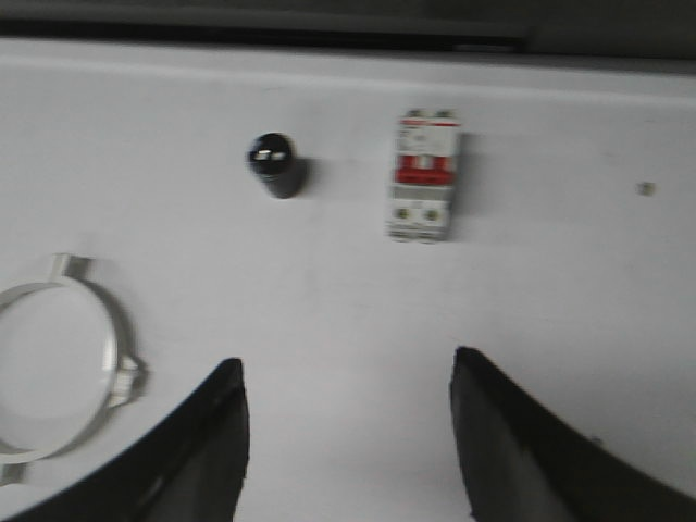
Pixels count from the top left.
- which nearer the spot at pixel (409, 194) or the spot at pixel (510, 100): the spot at pixel (409, 194)
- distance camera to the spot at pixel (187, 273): 37 centimeters
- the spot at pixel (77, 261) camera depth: 38 centimeters
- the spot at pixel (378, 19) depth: 34 centimeters
